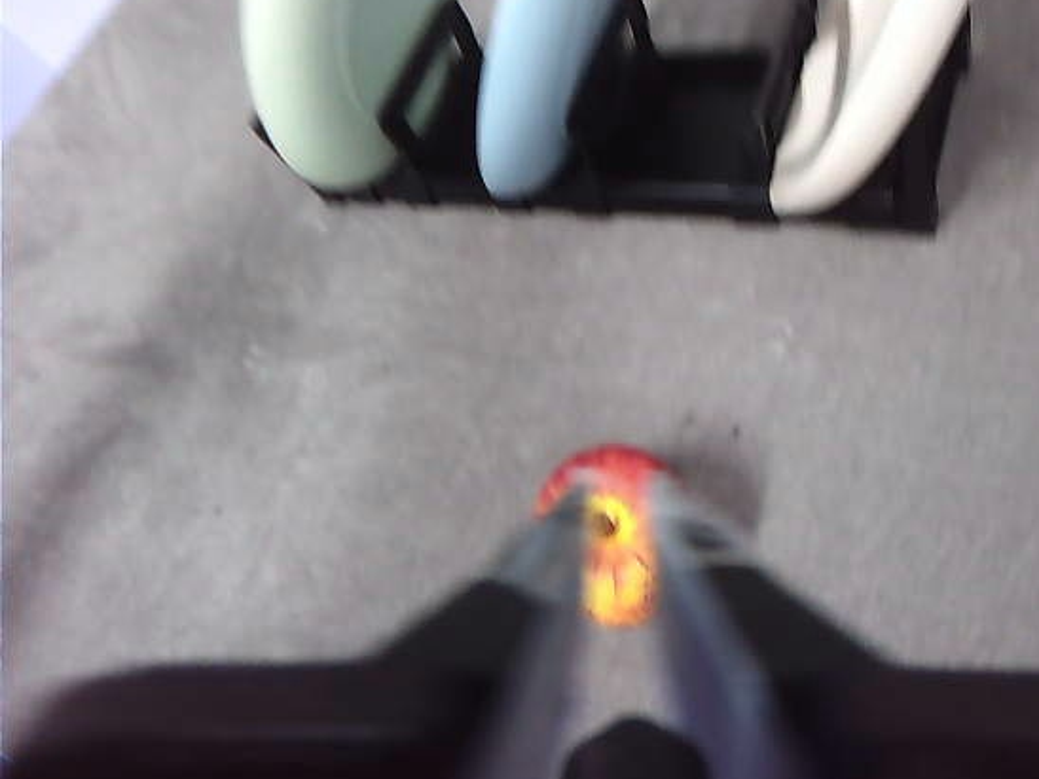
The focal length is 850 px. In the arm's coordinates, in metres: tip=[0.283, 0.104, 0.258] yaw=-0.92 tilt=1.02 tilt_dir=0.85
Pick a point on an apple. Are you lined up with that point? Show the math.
Apple: pixel (603, 476)
Spot straight below the gripper: (815, 763)
Offset right in the image: about -0.063 m
Offset up in the image: about 0.096 m
Image right, in the arm's axes = (cos(yaw), sin(yaw)) = (cos(-0.92), sin(-0.92)) = (0.606, -0.796)
Image up, in the arm's axes = (-sin(yaw), cos(yaw)) = (0.796, 0.606)
Move = offset right * image right + offset up * image up = -0.063 * (0.606, -0.796) + 0.096 * (0.796, 0.606) = (0.038, 0.108) m
Target = tip + move = (0.283, 0.104) + (0.038, 0.108) = (0.321, 0.212) m
Length of the move = sqrt(0.038^2 + 0.108^2) = 0.114 m
Lined up (within 0.02 m)? 0.114 >= 0.02, so no
